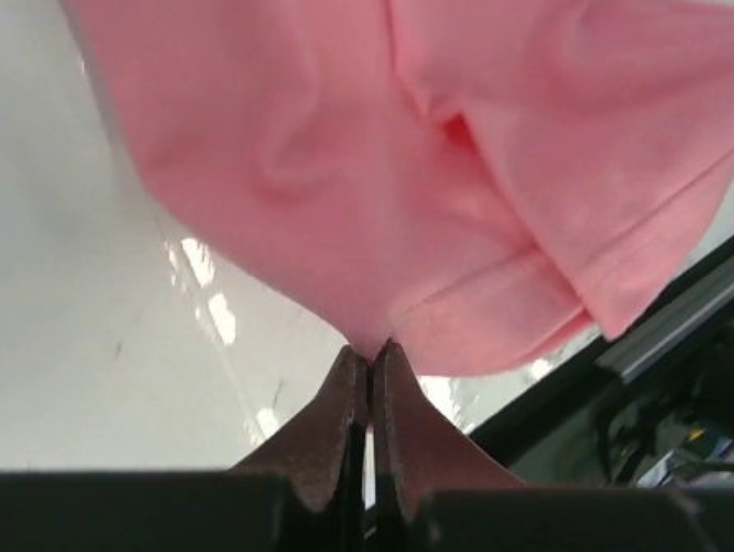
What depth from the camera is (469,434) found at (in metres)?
0.310

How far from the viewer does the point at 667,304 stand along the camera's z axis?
0.390 m

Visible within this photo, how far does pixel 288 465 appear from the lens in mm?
80

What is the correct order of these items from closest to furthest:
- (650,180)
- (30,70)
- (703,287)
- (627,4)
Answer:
(30,70), (650,180), (627,4), (703,287)

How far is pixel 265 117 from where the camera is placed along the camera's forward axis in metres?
0.187

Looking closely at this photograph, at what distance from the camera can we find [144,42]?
0.170m

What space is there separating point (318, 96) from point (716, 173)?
0.393ft

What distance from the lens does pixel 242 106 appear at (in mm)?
186

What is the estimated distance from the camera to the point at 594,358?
0.366m

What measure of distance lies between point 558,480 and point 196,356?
0.238m

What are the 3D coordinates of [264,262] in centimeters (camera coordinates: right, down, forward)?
(-2.9, -0.4, 18.4)

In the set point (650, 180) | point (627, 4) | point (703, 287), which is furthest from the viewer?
point (703, 287)

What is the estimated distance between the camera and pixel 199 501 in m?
0.034

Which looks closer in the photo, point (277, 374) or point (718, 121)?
point (718, 121)

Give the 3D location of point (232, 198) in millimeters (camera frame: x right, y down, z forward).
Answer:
(-38, -22, 184)

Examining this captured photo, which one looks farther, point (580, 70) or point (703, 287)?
point (703, 287)

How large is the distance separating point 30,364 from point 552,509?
0.182 metres

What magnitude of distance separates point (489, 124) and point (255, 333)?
10.4 centimetres

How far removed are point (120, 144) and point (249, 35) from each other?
47mm

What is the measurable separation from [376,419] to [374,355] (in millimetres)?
35

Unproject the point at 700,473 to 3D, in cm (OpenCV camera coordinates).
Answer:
(22.6, 13.4, 42.9)

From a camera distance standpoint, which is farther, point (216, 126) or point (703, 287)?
point (703, 287)

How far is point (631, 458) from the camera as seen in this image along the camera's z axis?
38.4cm
